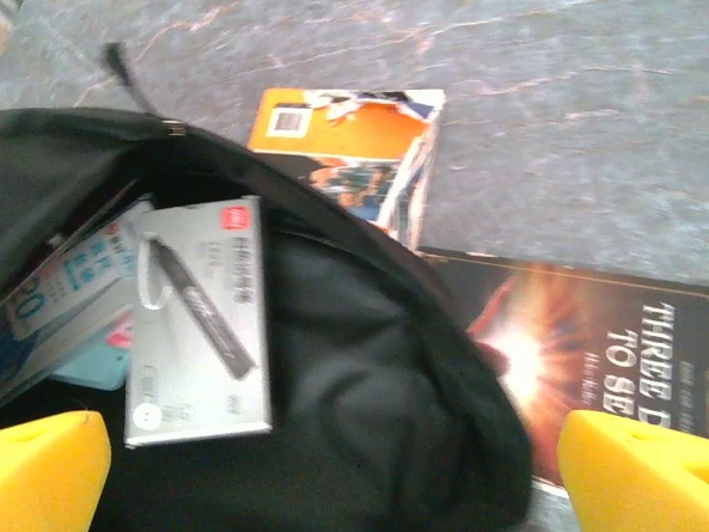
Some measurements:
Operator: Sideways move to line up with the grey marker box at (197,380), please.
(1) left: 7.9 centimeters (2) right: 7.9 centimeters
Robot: 1
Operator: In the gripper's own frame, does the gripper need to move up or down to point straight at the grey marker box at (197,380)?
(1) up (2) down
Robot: 2
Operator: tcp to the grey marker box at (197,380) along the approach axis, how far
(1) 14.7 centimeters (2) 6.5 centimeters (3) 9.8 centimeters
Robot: 1
